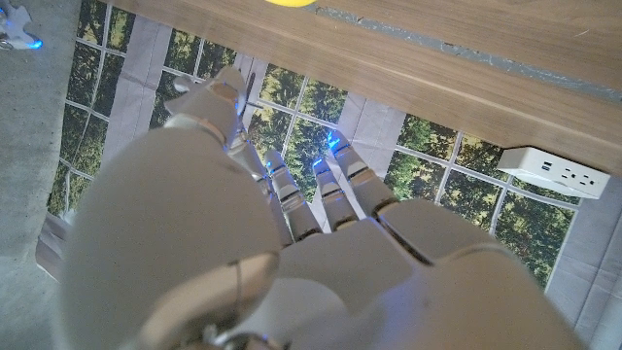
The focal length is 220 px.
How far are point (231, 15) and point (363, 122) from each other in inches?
13.76

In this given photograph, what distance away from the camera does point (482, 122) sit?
1.344ft

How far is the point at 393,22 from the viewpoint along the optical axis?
26.1 cm

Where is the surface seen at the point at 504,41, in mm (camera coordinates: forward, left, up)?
(224, -204, 131)

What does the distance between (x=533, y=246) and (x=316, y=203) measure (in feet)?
1.57

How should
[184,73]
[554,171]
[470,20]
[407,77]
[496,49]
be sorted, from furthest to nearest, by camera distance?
1. [184,73]
2. [554,171]
3. [407,77]
4. [496,49]
5. [470,20]

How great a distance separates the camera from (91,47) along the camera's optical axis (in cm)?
73.2

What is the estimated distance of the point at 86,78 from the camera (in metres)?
0.74

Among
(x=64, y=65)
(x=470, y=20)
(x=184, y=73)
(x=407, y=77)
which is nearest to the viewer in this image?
(x=470, y=20)

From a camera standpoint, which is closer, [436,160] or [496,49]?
[496,49]

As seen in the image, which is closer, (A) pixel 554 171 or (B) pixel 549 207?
(A) pixel 554 171

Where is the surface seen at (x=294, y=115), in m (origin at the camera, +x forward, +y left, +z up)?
(0.575, 0.030, 0.157)

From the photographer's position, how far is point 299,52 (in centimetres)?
44.1

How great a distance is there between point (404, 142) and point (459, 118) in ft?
0.38

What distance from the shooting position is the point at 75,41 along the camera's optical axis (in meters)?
0.74

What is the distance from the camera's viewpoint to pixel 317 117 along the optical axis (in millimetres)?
563

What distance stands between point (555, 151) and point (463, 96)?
226 millimetres

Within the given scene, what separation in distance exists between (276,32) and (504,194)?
579 millimetres

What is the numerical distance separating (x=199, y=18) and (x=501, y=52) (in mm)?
566

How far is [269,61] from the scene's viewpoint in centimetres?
57.3

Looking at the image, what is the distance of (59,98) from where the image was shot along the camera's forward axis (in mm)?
760

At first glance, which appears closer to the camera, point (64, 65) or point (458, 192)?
point (458, 192)

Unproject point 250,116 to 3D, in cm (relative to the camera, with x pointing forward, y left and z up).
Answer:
(60.2, 15.5, 16.2)
